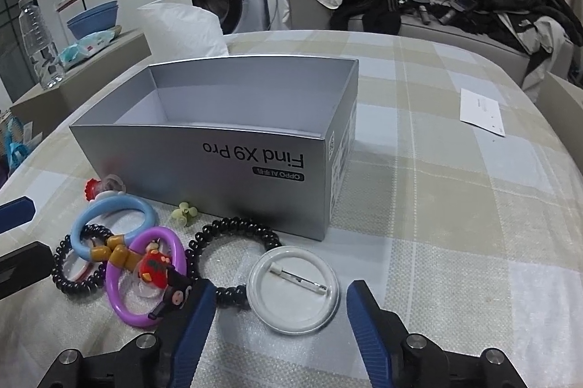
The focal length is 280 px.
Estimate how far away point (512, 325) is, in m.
0.099
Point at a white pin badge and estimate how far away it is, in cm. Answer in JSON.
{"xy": [295, 297], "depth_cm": 12.5}
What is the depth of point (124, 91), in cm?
19.0
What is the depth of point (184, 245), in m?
0.155
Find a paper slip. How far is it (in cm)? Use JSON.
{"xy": [482, 112], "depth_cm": 22.3}
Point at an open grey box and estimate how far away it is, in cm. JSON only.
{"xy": [228, 165], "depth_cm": 12.8}
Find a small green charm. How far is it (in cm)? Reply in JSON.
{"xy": [184, 211], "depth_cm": 16.2}
